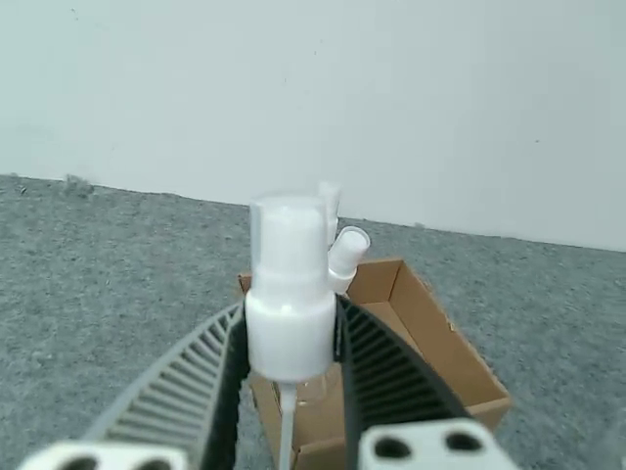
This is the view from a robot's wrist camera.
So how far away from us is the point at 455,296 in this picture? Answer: 44.7 cm
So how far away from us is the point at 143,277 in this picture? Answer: 39.7 cm
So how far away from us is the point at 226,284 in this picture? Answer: 40.7 cm
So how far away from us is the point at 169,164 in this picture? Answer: 49.9 cm
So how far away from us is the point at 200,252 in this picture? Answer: 43.8 cm
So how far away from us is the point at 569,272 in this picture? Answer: 52.2 cm
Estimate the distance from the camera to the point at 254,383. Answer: 32.2 cm
